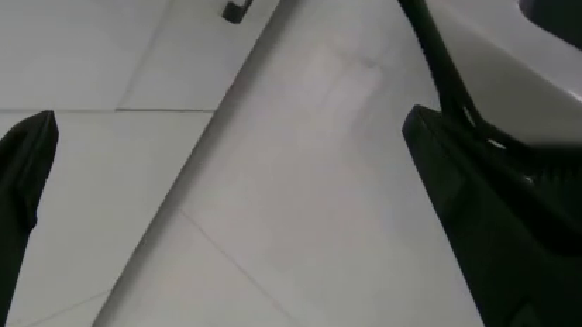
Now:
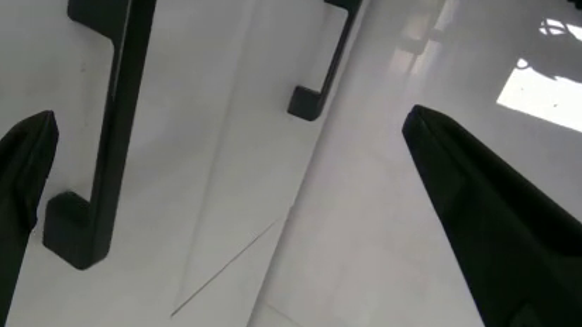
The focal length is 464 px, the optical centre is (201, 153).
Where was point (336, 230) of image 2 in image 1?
[247, 148]
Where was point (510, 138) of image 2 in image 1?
[370, 96]
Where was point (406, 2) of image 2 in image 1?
out of view
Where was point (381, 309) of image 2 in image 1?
[263, 212]
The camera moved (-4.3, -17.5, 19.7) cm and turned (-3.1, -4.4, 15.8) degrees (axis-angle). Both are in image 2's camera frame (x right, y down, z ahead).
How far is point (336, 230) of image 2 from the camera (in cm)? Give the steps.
Same point in image 1: (247, 148)
Lens distortion: small
With the camera's turn undone = (247, 148) rotated by (3.1, 4.4, -15.8) degrees = (276, 106)
Disparity in y = 106 - 230 = -124 px
Pixels from centre = 106 - 153 = -47 px
Depth = (focal length · move down - pixels from centre · move ahead) / disparity = (464 · (-17.5) - (-47) · 19.7) / (-124) = (-8120 - (-925.9)) / (-124) = -7194.1 / (-124) = 58.0 cm
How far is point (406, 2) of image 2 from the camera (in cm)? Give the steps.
Same point in image 1: out of view, so can't triangulate
Estimated depth ≈ 46.8 cm
